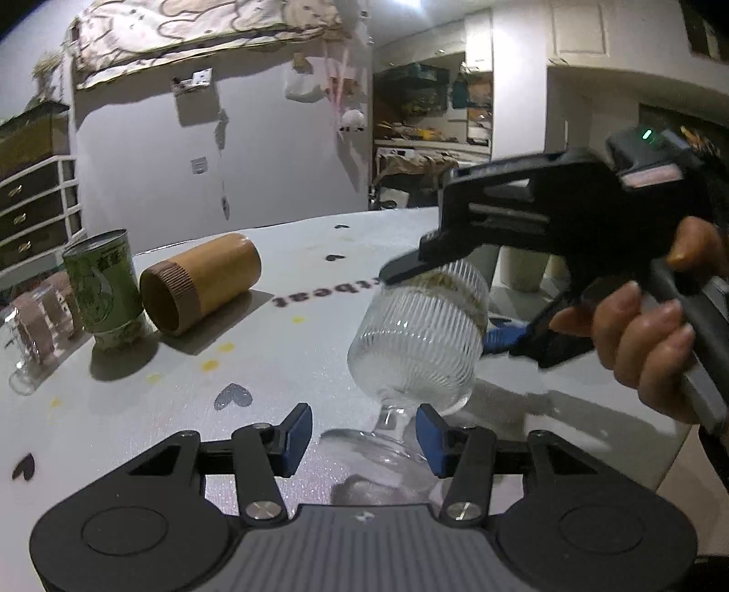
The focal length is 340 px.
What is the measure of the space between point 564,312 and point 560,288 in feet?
0.950

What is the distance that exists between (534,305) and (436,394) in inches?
10.21

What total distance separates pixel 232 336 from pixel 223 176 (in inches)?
39.46

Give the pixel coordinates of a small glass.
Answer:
[32, 333]

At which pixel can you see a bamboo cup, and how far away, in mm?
[201, 287], 282 mm

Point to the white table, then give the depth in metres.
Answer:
(296, 355), 0.271 metres

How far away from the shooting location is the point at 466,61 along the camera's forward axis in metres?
1.743

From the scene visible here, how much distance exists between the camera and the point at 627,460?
0.164m

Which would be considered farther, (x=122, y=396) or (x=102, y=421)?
(x=122, y=396)

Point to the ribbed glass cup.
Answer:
[417,339]

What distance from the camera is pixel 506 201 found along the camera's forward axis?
0.444 feet

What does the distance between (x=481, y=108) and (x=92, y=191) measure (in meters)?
2.434

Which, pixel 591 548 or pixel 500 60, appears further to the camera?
pixel 500 60

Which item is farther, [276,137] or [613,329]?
[276,137]

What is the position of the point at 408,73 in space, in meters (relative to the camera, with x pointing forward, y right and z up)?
(2.397, 0.407, 2.348)

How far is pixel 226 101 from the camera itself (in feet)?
2.954

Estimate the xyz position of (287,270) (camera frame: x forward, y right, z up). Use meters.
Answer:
(0.426, -0.097, 0.079)

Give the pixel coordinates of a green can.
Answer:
(103, 287)

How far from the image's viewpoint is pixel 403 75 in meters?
2.462

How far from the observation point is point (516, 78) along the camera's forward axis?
144.8 cm

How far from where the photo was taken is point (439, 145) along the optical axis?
2.348 meters

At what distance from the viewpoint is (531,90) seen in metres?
1.400
